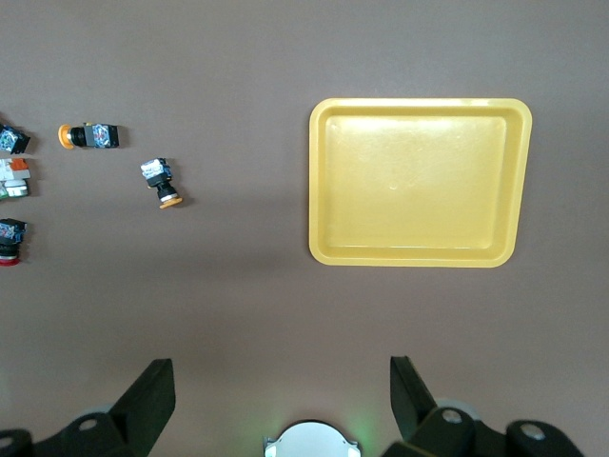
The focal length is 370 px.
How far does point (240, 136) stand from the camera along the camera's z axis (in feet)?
1.959

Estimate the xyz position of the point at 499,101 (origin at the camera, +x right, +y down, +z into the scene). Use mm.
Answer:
(287, -192, 545)

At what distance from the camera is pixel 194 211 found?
631 millimetres

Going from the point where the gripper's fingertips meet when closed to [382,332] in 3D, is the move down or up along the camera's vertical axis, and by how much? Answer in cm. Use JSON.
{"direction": "down", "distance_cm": 12.6}

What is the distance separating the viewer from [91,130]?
581 millimetres

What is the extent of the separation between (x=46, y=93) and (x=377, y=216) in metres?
0.581

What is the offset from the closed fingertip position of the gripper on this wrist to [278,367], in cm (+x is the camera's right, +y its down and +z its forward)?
(-4.3, 19.9, 53.1)

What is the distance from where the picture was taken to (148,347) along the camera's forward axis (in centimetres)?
69.9

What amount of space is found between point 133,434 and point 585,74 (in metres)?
0.707

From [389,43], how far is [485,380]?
2.008 feet

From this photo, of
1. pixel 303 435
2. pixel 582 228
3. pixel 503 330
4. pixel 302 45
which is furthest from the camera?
pixel 303 435

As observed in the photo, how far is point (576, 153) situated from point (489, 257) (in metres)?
0.209

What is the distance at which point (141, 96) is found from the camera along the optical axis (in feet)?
1.937

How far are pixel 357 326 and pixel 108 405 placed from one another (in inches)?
20.83

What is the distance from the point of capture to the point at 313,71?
1.861ft

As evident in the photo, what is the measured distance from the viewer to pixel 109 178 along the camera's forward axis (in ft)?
2.053

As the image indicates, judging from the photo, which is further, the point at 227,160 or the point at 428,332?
the point at 428,332

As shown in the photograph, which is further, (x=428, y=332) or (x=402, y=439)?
(x=402, y=439)

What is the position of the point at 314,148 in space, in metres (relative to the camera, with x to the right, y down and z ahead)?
(0.012, -0.127, 0.571)

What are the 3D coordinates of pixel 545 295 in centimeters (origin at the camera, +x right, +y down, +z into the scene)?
(41.5, 11.4, 63.3)

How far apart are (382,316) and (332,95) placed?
38.6 cm

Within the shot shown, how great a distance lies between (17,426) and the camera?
2.495ft

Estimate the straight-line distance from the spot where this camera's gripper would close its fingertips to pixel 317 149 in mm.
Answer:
449

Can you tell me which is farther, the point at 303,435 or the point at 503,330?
the point at 303,435

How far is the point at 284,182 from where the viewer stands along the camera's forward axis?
61.0cm

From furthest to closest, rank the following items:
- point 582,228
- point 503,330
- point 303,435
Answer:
point 303,435 > point 503,330 > point 582,228

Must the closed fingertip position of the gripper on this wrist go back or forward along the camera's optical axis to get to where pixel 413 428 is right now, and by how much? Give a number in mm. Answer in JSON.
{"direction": "back", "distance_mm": 48}
